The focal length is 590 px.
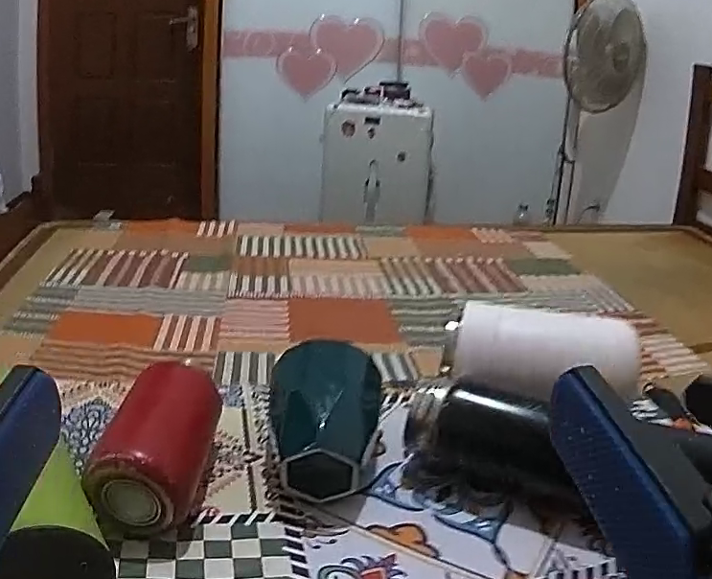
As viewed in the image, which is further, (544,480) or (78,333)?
(78,333)

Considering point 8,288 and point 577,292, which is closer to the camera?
point 8,288

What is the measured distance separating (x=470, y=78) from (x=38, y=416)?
2.345 meters

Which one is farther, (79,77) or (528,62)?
(79,77)

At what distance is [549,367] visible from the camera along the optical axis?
0.372 meters

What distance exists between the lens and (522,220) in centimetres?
247.0

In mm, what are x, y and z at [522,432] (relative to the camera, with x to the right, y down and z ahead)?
(94, 82, 317)

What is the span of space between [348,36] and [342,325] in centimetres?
150.4

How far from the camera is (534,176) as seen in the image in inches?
94.89

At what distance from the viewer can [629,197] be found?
2.046 meters

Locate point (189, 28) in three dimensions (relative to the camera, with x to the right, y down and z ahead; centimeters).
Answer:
(-77.8, -121.5, 249.0)

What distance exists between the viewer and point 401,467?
36.9 centimetres

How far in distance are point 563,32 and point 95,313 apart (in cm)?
214.3

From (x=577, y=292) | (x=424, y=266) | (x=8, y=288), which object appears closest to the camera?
(x=8, y=288)

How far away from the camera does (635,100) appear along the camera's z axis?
1937 mm

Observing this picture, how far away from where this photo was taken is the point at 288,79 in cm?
212.1

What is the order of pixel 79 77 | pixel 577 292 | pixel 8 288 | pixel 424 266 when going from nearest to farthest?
pixel 8 288 → pixel 577 292 → pixel 424 266 → pixel 79 77

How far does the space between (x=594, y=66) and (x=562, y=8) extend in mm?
620

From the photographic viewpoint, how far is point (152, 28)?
246.3cm

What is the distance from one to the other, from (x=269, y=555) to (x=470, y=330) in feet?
0.633

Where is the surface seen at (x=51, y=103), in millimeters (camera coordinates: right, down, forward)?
(-1500, -886, 2517)

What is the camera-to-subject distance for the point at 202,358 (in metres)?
0.840

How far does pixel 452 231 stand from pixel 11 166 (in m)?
2.154
